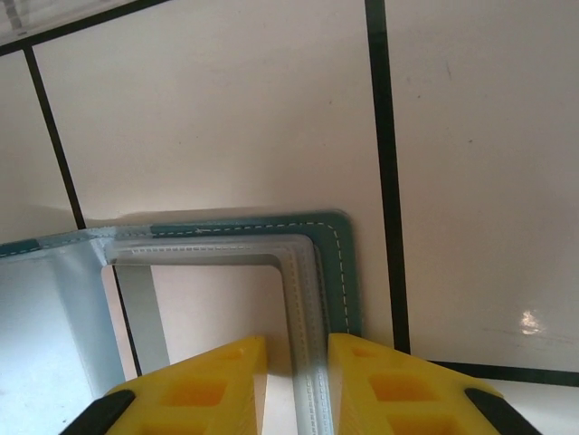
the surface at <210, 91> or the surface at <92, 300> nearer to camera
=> The surface at <210, 91>.
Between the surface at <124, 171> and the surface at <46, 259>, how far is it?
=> Around 4.6 centimetres.
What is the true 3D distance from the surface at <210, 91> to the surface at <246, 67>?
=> Around 1.1 centimetres.
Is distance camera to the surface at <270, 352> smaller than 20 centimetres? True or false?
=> True.
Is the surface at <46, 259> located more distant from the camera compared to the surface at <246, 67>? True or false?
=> True.
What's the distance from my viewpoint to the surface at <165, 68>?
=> Around 9.2 centimetres.
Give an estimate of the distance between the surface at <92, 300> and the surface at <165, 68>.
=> Around 7.7 centimetres.
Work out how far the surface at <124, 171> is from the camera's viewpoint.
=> Around 10.6 centimetres.
